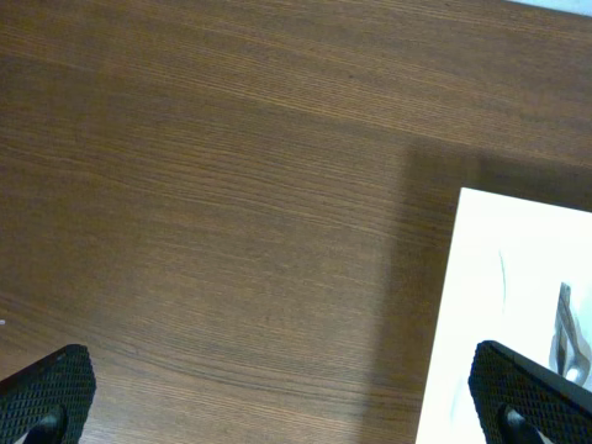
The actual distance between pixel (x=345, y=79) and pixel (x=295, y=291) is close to 21 cm.
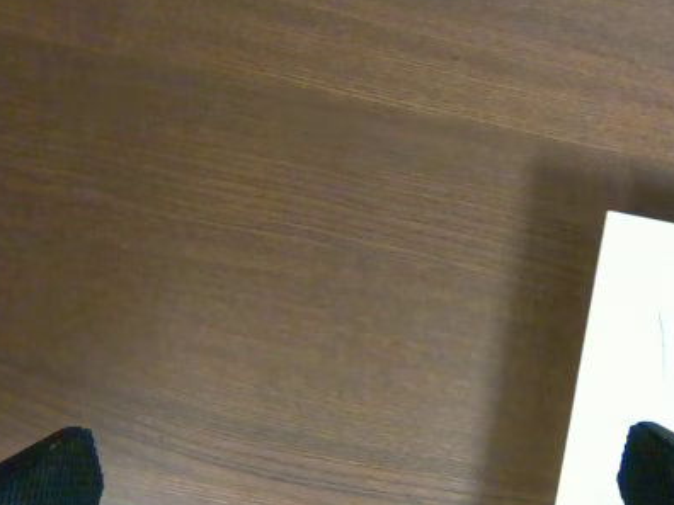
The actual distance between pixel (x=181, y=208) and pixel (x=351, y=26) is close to 18 cm.
